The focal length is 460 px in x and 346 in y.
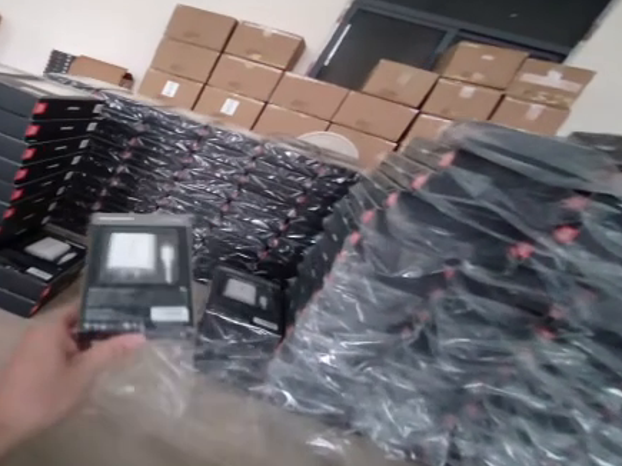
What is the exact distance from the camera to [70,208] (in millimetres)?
755

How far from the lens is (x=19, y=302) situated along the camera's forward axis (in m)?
0.509

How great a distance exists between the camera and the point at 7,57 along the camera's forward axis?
2513 millimetres

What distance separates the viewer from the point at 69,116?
0.476 m

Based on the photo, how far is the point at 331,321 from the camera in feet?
1.710

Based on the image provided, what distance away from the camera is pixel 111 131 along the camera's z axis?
682mm

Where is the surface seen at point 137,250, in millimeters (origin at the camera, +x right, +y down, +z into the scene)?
(-167, 26, 431)

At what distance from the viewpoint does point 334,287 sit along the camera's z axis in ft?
1.667

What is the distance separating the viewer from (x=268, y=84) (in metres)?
2.204

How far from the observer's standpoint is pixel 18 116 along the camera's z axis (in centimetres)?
40.0
